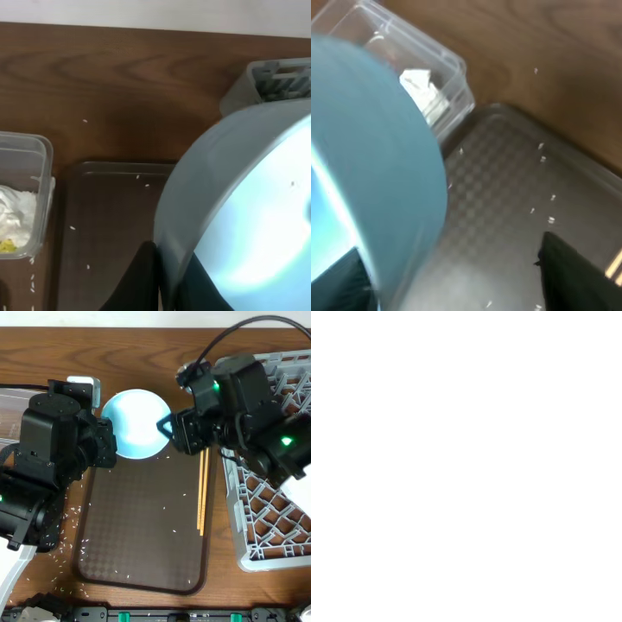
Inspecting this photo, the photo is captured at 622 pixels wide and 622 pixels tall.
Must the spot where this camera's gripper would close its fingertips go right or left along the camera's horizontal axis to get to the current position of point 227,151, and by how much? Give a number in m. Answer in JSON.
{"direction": "right", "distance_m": 0.019}

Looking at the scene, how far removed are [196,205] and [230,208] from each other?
0.058 metres

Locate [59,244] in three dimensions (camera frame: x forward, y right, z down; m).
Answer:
(0.366, -0.123, 0.114)

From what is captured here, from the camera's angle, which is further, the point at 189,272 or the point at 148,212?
the point at 148,212

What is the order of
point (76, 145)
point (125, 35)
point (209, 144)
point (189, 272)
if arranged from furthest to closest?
point (125, 35) > point (76, 145) > point (209, 144) > point (189, 272)

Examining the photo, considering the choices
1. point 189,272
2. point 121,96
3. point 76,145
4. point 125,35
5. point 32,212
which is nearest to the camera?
point 189,272

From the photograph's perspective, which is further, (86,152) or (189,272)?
(86,152)

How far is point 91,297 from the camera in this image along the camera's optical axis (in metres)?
0.347

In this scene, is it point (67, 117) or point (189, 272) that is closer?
point (189, 272)

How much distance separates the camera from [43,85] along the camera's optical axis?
46.2cm

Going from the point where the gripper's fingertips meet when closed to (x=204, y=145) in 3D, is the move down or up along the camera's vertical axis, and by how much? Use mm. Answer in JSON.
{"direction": "up", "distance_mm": 37}

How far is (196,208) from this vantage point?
0.250ft

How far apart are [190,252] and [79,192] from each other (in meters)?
0.349

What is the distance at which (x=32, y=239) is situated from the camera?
1.075ft

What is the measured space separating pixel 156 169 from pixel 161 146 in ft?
0.149

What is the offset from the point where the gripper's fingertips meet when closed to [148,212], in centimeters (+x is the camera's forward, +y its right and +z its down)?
(30.9, -1.3, 4.9)

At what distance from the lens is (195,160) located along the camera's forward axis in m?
0.099

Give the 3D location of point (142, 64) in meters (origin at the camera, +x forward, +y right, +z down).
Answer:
(0.520, -0.023, -0.169)

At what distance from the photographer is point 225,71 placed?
553 mm

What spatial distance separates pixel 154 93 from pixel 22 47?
23.6 centimetres

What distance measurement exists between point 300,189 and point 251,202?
0.027 metres

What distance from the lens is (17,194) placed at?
0.367 m

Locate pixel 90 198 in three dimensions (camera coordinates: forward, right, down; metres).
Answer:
(0.398, -0.091, 0.060)

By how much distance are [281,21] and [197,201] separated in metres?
0.649

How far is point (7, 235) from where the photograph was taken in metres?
0.336

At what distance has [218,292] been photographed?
60mm

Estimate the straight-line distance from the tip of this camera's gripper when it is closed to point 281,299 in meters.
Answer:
0.078
